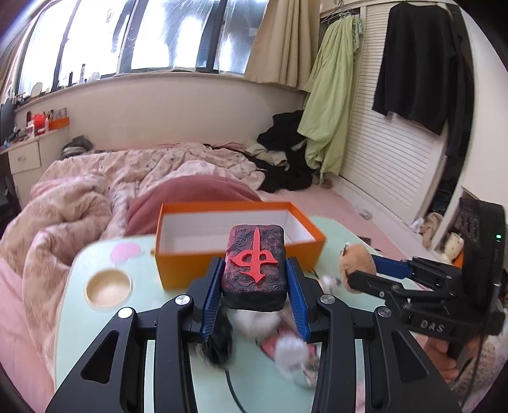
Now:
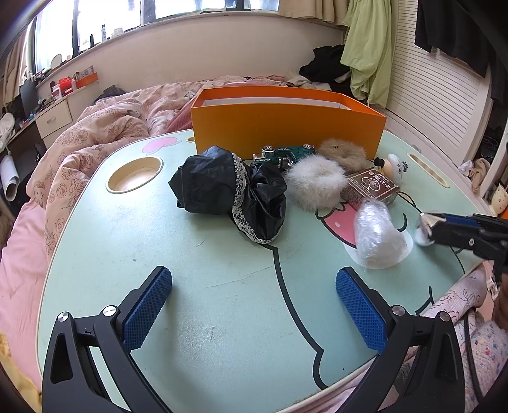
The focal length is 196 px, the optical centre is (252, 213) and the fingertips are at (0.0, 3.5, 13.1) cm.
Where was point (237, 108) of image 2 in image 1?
[194, 257]
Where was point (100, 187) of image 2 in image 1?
[80, 294]
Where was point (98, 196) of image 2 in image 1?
[80, 305]
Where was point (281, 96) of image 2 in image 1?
[233, 211]
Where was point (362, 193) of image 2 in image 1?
[290, 325]
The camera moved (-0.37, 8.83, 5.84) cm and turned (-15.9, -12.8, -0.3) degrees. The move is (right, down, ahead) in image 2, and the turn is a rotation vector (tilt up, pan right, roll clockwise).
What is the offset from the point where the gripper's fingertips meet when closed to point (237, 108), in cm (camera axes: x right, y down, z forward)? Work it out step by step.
Same point in image 1: (194, 257)
Lens distortion: too large to triangulate
Estimated depth ≈ 17.1 cm
Right of the camera ≈ -1.5 cm
Down from the camera ≈ -10.2 cm
Offset = (right, down, depth) − fingertips = (-1.5, -10.2, 17.1) − (0.0, 3.5, 13.1) = (-1.5, -13.7, 4.0) cm
Would the fingertips close on that exact spot? no
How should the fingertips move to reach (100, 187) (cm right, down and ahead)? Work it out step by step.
Same point in image 1: (80, 294)
Lens distortion: too large to triangulate
Estimated depth ≈ 18.9 cm
Right of the camera ≈ -19.1 cm
Down from the camera ≈ -3.2 cm
Offset = (right, down, depth) − fingertips = (-19.1, -3.2, 18.9) − (0.0, 3.5, 13.1) = (-19.1, -6.7, 5.8) cm
Would the fingertips close on that exact spot? no
